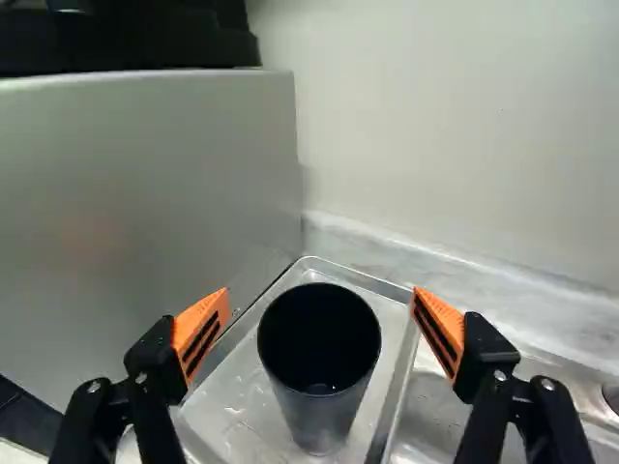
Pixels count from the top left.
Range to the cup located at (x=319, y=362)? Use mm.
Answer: About 250 mm.
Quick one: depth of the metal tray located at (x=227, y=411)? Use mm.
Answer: About 267 mm.
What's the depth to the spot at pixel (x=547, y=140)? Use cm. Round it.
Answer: About 26 cm.
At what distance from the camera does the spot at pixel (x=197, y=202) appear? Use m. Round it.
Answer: About 0.22 m.
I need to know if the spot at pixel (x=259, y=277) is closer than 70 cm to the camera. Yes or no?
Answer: Yes.
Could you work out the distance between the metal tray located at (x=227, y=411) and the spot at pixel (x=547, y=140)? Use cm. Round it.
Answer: About 48 cm.
